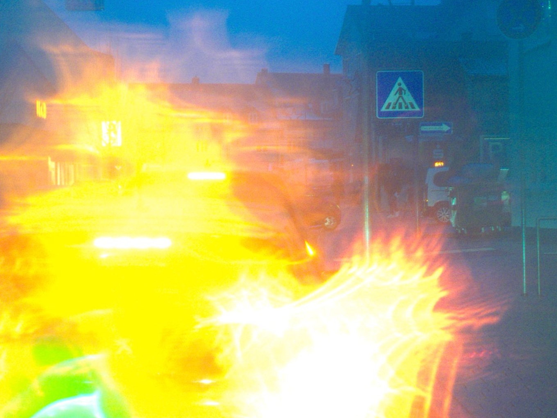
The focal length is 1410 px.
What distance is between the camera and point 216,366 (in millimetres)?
4284

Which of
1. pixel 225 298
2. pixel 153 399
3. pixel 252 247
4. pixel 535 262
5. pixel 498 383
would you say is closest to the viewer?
pixel 153 399

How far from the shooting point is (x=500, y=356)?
1188cm

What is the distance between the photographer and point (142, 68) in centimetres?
5251

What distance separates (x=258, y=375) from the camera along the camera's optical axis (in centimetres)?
434

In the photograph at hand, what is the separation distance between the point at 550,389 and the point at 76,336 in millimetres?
6144

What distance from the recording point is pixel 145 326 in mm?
4398

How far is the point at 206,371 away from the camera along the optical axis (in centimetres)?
427

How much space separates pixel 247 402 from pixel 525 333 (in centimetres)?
925

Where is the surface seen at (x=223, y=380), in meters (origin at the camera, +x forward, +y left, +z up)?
(4.24, 0.17, -0.51)

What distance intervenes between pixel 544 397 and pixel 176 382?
5907 mm

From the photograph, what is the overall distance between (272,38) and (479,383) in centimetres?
1252

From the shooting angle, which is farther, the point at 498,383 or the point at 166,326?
the point at 498,383

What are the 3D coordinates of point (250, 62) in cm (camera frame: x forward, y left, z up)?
(2213, 44, 229)

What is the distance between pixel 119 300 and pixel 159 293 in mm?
137

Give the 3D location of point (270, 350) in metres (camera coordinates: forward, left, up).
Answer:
(4.34, 0.03, -0.43)

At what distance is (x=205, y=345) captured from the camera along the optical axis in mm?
4289

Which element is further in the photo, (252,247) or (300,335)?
(252,247)

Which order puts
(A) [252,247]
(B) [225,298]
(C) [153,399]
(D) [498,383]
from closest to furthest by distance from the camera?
(C) [153,399] → (B) [225,298] → (A) [252,247] → (D) [498,383]

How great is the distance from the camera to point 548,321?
14.1 meters

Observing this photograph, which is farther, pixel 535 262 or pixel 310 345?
pixel 535 262

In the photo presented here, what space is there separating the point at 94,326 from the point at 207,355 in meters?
0.41

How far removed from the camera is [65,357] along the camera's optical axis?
428 centimetres
